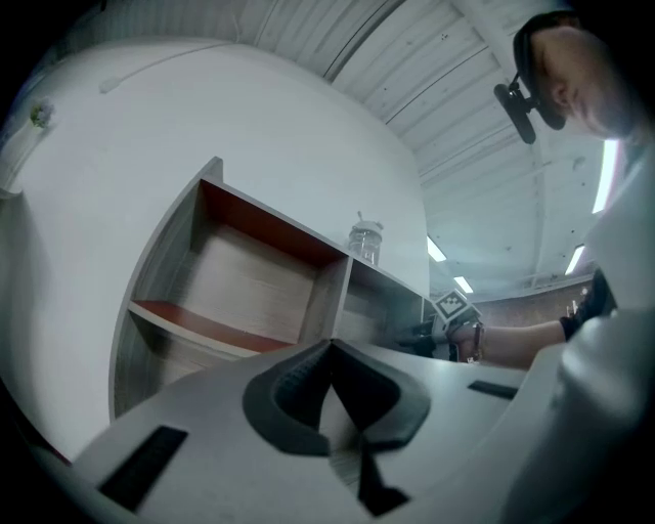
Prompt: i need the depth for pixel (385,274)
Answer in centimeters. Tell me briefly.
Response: The distance from the camera to pixel (385,274) is 36.1 centimeters.

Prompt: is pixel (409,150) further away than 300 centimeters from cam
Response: no

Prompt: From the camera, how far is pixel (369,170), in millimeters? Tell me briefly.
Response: From where the picture was taken, pixel (369,170) is about 671 millimeters away.

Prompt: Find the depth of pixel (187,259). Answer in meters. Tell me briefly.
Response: The estimated depth of pixel (187,259) from the camera is 0.245 meters.

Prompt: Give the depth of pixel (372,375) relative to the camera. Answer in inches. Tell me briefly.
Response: Looking through the camera, pixel (372,375) is about 2.6 inches away.

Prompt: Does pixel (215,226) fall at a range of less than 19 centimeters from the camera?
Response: no

